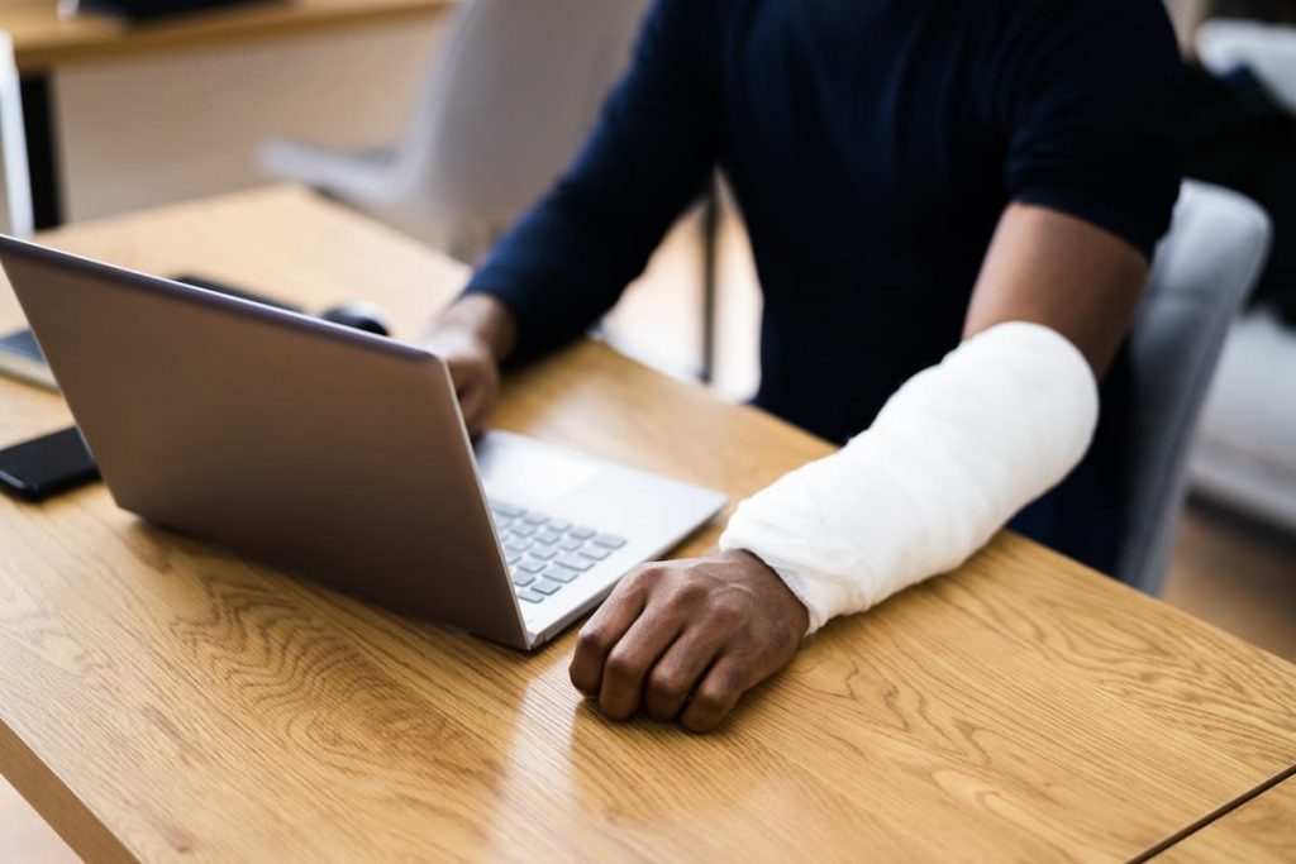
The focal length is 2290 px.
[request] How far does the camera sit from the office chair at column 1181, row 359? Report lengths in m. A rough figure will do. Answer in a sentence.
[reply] Relative to the camera, the office chair at column 1181, row 359 sits at a depth of 2.1 metres.
